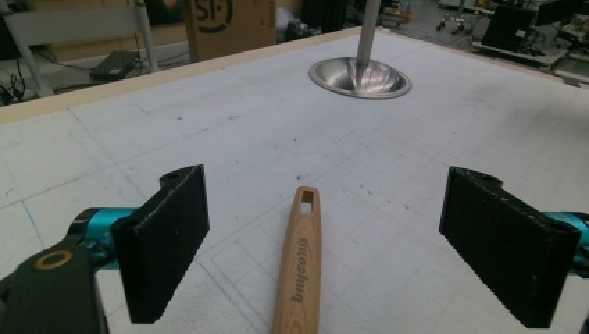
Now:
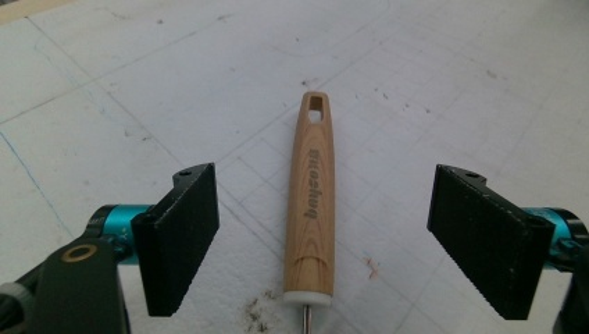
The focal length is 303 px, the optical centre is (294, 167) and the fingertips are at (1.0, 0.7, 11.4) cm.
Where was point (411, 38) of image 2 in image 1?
[393, 143]
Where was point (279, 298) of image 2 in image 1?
out of view
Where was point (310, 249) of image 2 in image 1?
[295, 332]
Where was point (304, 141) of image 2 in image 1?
[295, 230]
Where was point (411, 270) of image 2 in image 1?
out of view
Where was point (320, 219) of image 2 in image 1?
[305, 303]
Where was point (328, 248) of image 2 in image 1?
[311, 332]
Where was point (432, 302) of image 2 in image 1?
out of view
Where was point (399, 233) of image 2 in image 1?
[379, 322]
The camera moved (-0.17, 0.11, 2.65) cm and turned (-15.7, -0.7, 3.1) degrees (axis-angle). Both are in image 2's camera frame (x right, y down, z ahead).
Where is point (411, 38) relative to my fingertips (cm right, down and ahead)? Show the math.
Same point in image 1: (393, 143)
Lens distortion: small, but there's too little parallax to triangulate reliably
Estimated depth ≈ 26.8 cm
Right of the camera ≈ 10.5 cm
Down from the camera ≈ -11.5 cm
Offset = (right, down, depth) - fingertips = (10.5, -11.5, 26.8) - (1.0, 0.7, 11.4) = (9.5, -12.2, 15.4) cm
Would closing now pinch that exact spot? no
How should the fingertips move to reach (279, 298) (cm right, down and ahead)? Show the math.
Same point in image 1: out of view, so can't triangulate
Estimated depth ≈ 13.8 cm
Right of the camera = (x - centre x) × depth / focal length = (279 - 294) × 13.8 / 303 = -0.7 cm
Down from the camera = (y - centre y) × depth / focal length = (298 - 167) × 13.8 / 303 = 6.0 cm
Offset = (right, down, depth) - fingertips = (-0.7, 6.0, 13.8) - (1.0, 0.7, 11.4) = (-1.7, 5.3, 2.4) cm
Would closing now pinch that exact spot? no
